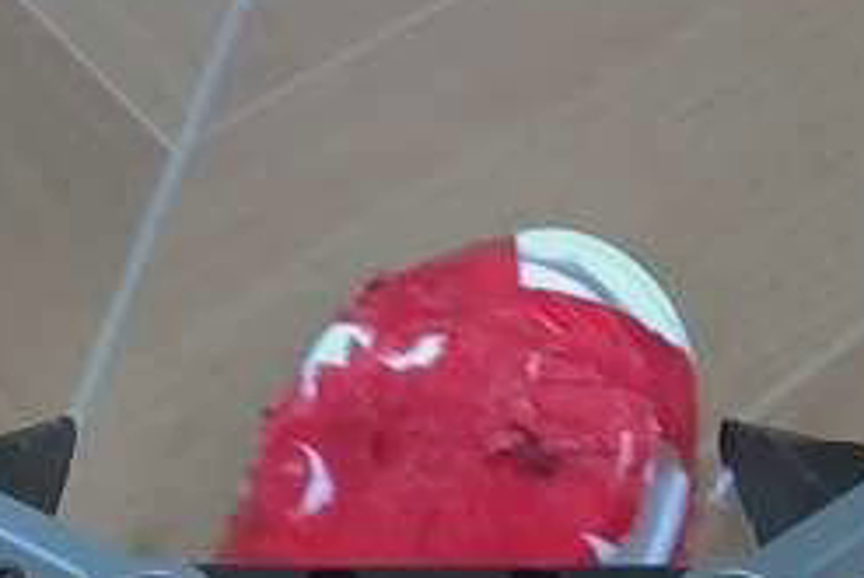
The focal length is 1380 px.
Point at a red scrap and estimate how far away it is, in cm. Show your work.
Location: (473, 425)
Opposite edges: (281, 399), (701, 399)
Size in the image = 701 - 281 = 420 px
Real size ≈ 6.8 cm
Distance from the camera = focal length * real size / size in the image = 1380 * 6.8 / 420 = 22.3 cm
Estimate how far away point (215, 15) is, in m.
0.369
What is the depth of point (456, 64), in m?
0.338
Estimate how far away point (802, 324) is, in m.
0.262
